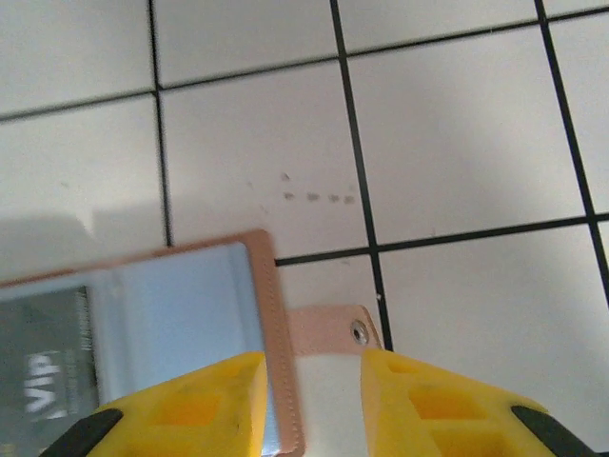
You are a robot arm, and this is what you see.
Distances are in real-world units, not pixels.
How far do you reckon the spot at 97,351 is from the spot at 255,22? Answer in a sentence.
Going straight from the spot at 97,351 to the spot at 255,22 covers 18.4 cm.

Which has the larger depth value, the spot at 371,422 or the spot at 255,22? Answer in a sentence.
Depth comparison of the spot at 371,422 and the spot at 255,22: the farther is the spot at 255,22.

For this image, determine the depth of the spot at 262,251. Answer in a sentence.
Measured from the camera, the spot at 262,251 is 18.0 cm away.

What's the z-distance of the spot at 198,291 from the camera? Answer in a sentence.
Seen from the camera, the spot at 198,291 lies at a depth of 17.8 cm.

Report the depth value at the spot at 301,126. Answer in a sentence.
The distance between the lens and the spot at 301,126 is 18.9 cm.

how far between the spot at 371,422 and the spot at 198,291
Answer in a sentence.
The Euclidean distance from the spot at 371,422 to the spot at 198,291 measures 11.7 cm.

